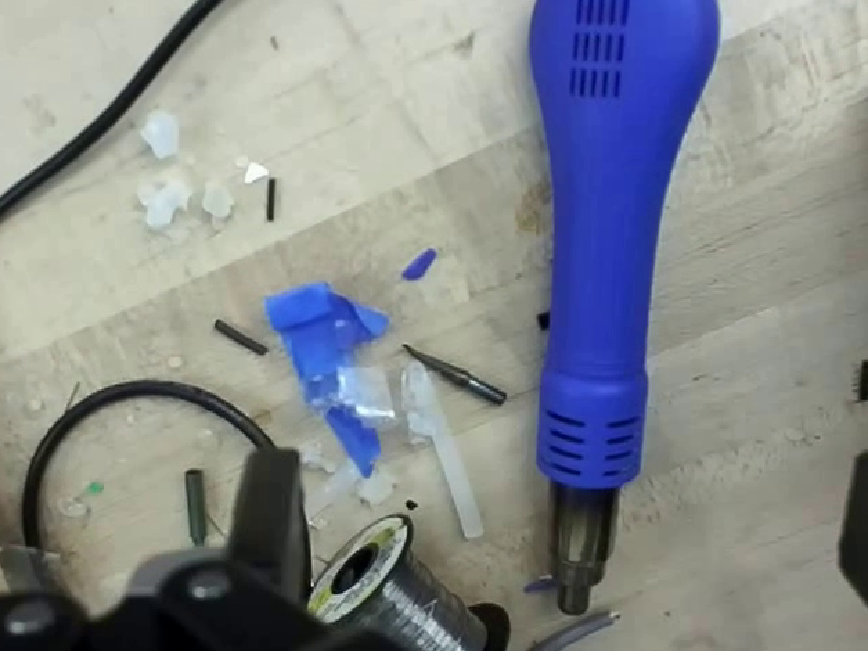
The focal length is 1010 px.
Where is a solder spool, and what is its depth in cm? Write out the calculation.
Position in the image: (384, 594)
Edges: (337, 557), (508, 630)
Apparent size = sqrt((508 - 337)^2 + (630 - 557)^2) = 186 px
Actual size: about 6.9 cm
Depth = focal length * actual size / apparent size = 1010 * 6.9 / 186 = 37.5 cm
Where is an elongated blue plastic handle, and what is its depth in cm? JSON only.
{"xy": [623, 31], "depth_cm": 28.8}
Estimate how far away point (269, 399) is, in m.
0.372
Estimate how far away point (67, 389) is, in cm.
37.0
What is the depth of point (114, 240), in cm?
35.1
